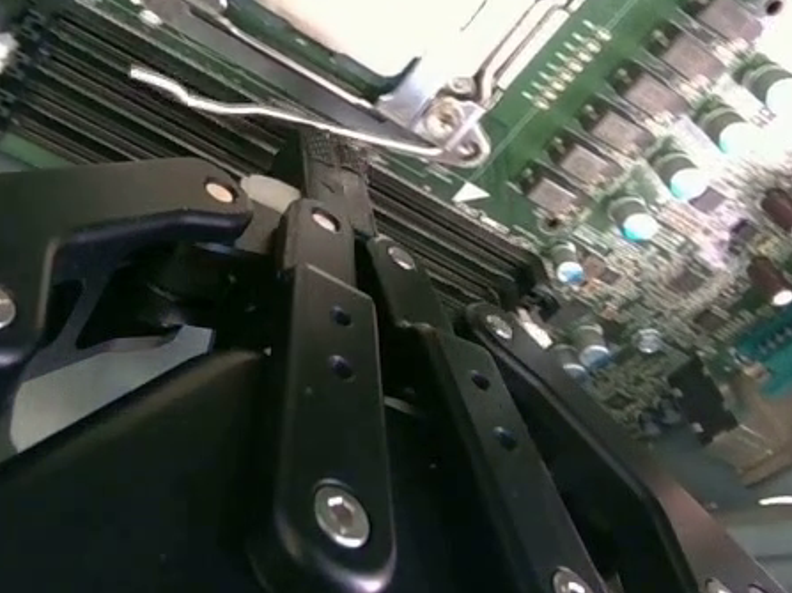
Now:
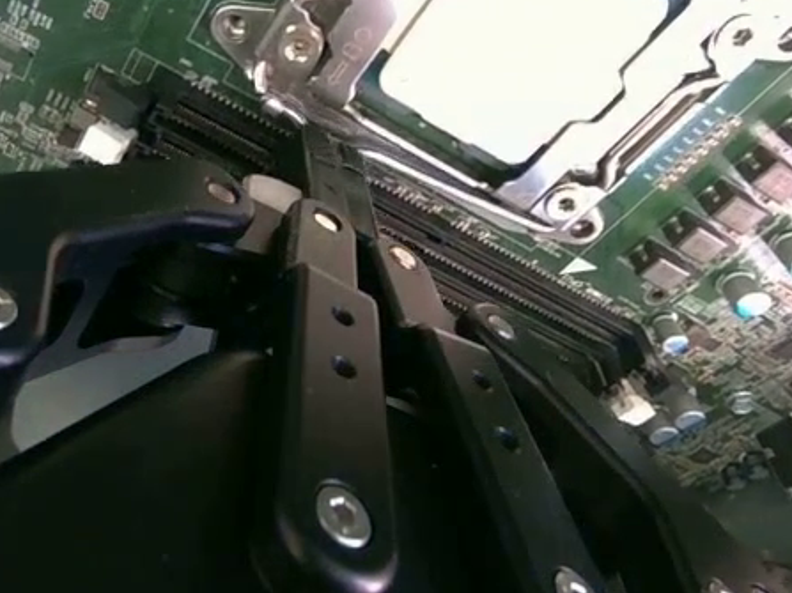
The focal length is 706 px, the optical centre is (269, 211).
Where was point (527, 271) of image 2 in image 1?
[421, 199]
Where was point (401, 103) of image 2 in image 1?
[273, 14]
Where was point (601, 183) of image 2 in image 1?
[478, 98]
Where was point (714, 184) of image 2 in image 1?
[591, 102]
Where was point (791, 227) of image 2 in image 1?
[673, 148]
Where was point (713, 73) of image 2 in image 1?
out of view
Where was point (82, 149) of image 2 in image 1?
out of view
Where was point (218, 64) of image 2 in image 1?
out of view
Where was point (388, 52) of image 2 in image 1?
out of view
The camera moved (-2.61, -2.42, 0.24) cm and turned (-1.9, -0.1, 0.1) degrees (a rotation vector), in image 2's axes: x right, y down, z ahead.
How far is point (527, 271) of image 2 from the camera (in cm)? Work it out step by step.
In image 1: (421, 199)
Lens distortion: small
Corrected for the turn = (421, 199) rotated by (1.9, 0.1, -0.1) degrees = (422, 175)
Disparity in x = 422 - 527 = -105 px
Pixels from centre = 422 - 269 = 153 px
Depth = (focal length * move right - pixels from centre * move ahead) / disparity = (706 * (-2.61) - 153 * 0.24) / (-105) = (-1842.66 - 36.72) / (-105) = -1879.38 / (-105) = 17.9 cm
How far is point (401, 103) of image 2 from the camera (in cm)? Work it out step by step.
In image 1: (273, 14)
Lens distortion: small
Corrected for the turn = (273, 14) rotated by (1.9, 0.1, -0.1) degrees = (274, -11)
Disparity in x = 274 - 401 = -127 px
Pixels from centre = 274 - 269 = 5 px
Depth = (focal length * move right - pixels from centre * move ahead) / disparity = (706 * (-2.61) - 5 * 0.24) / (-127) = (-1842.66 - 1.2) / (-127) = -1843.86 / (-127) = 14.5 cm
